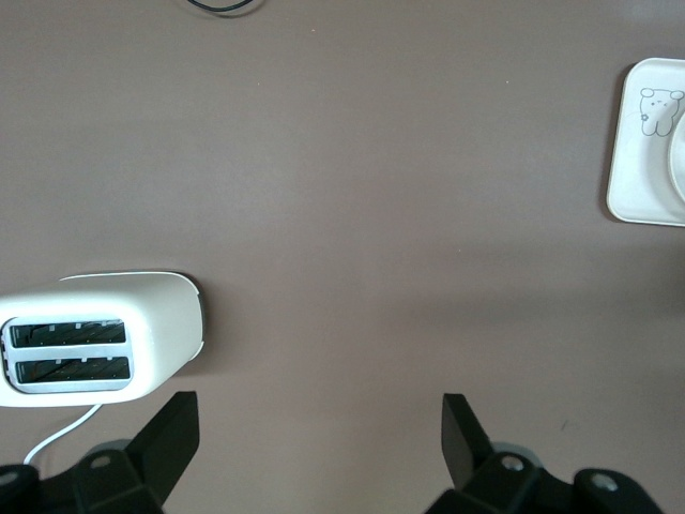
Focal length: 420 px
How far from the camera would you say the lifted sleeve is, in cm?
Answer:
not in frame
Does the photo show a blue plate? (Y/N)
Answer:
N
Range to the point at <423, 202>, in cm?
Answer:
58.9 cm
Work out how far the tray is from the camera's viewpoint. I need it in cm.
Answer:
58.0 cm
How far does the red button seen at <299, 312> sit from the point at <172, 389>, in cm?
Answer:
no red button in view
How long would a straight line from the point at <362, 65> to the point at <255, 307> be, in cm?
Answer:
37.3 cm
